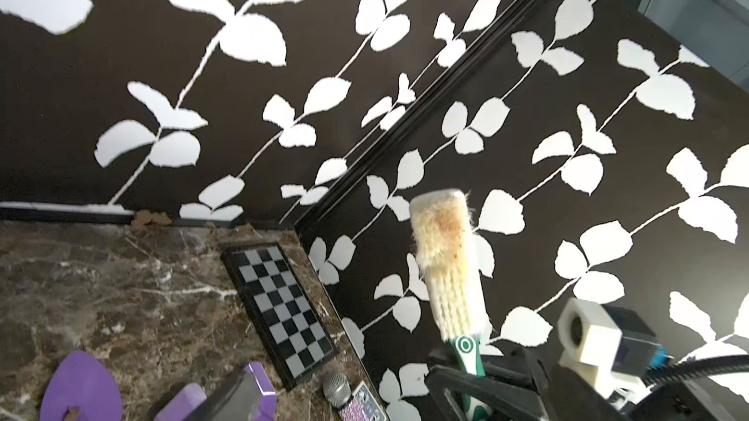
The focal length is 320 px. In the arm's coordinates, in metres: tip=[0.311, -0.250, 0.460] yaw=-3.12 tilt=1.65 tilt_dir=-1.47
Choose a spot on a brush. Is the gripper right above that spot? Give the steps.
Brush: at (439, 216)
Spot straight below the gripper: below the picture
Gap right in the picture ≈ 0.010 m
Gap up in the picture ≈ 0.093 m
Picture right, in the arm's axes = (cos(yaw), sin(yaw)) = (cos(-3.12), sin(-3.12)) = (-1.000, -0.022)
Picture up, in the arm's axes = (-sin(yaw), cos(yaw)) = (0.022, -1.000)
Move = gap right × picture right + gap up × picture up = 0.010 × (-1.000, -0.022) + 0.093 × (0.022, -1.000) = (-0.008, -0.093) m
Target = tip + move = (0.311, -0.250) + (-0.008, -0.093) = (0.303, -0.343) m
Length of the move = √((-0.008)² + (-0.093)²) = 0.093 m
Lined up (within 0.02 m)? 0.093 ≥ 0.02, so no
